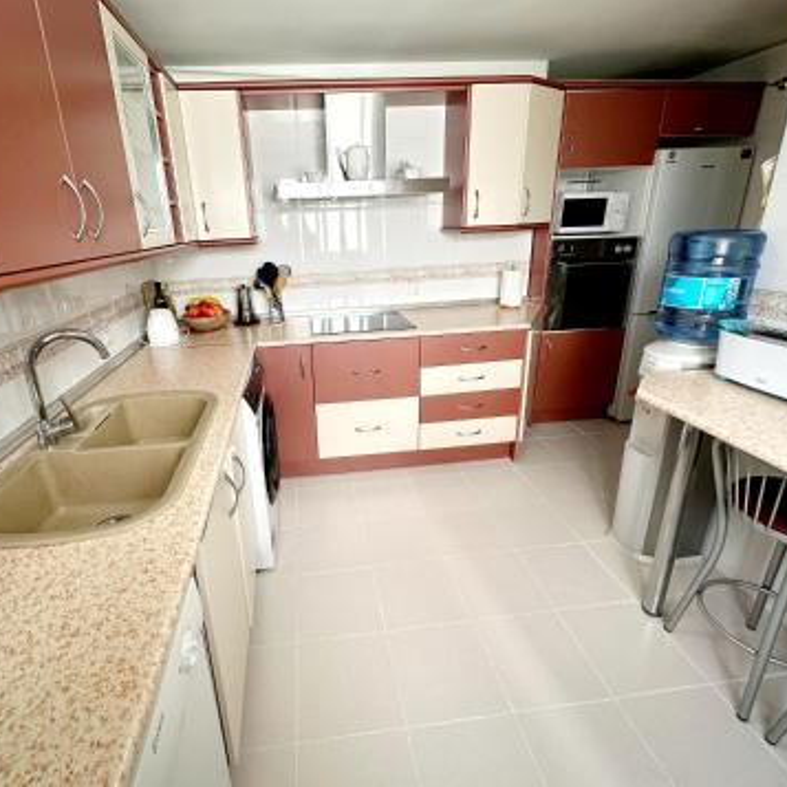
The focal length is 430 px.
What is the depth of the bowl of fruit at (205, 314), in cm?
234.2
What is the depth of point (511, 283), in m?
2.553
